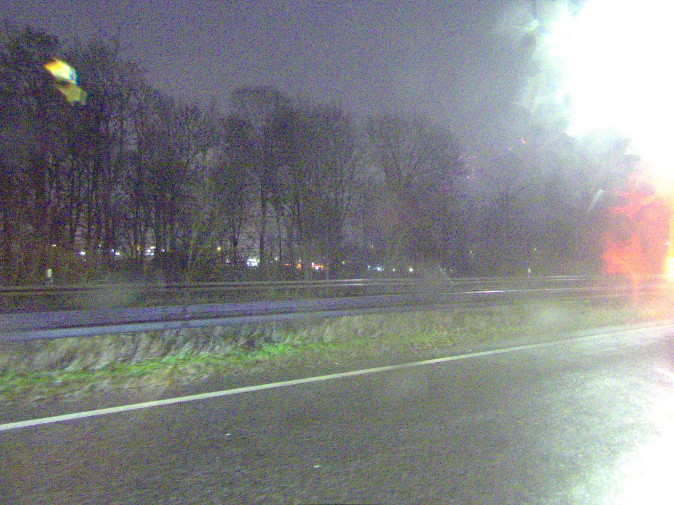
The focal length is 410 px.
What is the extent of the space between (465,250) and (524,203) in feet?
38.9

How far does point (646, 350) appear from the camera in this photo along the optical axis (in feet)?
21.1

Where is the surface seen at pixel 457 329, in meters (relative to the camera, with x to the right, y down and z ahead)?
(2.28, 1.41, 7.82)

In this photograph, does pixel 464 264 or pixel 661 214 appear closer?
pixel 661 214

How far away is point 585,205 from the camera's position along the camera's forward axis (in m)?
60.1

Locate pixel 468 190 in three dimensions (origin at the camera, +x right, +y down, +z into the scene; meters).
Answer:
(13.40, -6.03, 41.98)

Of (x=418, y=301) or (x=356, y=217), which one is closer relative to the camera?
(x=418, y=301)

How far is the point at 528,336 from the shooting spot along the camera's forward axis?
292 inches

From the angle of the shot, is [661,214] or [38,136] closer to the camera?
[661,214]

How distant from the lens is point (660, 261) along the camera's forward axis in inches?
314

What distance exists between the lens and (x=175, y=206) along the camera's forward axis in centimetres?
2320

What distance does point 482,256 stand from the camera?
53.7 m

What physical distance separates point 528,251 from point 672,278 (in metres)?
24.1

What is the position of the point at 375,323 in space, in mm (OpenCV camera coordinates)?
(675, 1195, 7259)

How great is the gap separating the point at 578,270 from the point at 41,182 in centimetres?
3974

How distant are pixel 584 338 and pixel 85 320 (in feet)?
26.0

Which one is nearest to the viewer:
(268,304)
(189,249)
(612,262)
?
(268,304)

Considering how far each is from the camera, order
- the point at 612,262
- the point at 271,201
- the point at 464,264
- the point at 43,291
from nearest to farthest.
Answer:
the point at 43,291 < the point at 271,201 < the point at 612,262 < the point at 464,264

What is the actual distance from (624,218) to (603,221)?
1781 millimetres

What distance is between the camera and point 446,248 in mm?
57811

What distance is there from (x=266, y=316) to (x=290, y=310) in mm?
395

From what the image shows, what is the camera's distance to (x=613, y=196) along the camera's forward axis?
5836 centimetres

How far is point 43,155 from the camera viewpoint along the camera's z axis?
2646cm
